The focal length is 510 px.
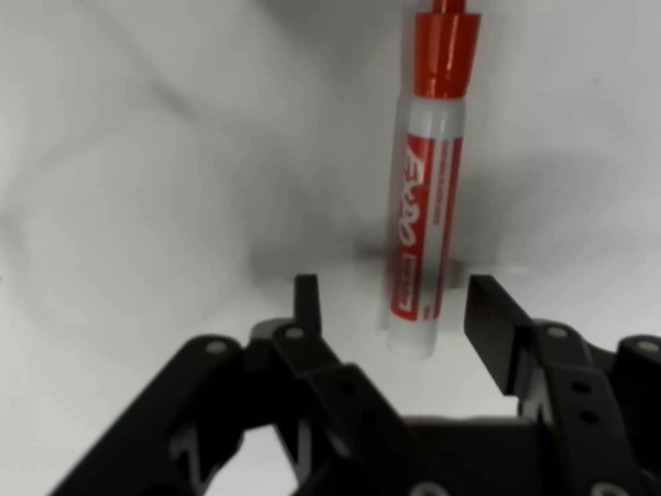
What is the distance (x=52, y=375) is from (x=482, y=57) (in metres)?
0.205

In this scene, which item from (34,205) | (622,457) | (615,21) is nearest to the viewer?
(622,457)

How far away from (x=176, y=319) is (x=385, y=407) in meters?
0.126

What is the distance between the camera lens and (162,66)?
0.515 ft

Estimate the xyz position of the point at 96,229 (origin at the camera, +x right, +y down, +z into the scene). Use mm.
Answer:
(-86, -7, 180)

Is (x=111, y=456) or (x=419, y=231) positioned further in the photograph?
(x=419, y=231)

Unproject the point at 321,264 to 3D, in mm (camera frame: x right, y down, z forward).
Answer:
(-3, 6, 186)

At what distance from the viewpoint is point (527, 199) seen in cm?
17.5

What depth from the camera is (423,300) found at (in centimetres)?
17.3

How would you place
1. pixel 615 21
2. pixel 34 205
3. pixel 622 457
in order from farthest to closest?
pixel 34 205 > pixel 615 21 > pixel 622 457

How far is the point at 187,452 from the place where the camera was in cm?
9.3

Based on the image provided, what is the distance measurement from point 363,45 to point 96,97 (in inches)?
3.44

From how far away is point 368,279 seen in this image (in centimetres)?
18.8

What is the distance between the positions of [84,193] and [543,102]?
0.156 m

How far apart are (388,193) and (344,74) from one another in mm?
42

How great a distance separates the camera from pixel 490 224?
17.9 cm

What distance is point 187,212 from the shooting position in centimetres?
17.7

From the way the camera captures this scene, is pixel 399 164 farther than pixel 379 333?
No

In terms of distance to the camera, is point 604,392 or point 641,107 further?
point 641,107

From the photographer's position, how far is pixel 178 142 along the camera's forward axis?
0.167 metres

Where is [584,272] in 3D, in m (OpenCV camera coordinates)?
(0.091, 0.009, 0.187)

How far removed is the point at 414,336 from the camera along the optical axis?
0.180 metres

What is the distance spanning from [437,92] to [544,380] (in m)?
0.086
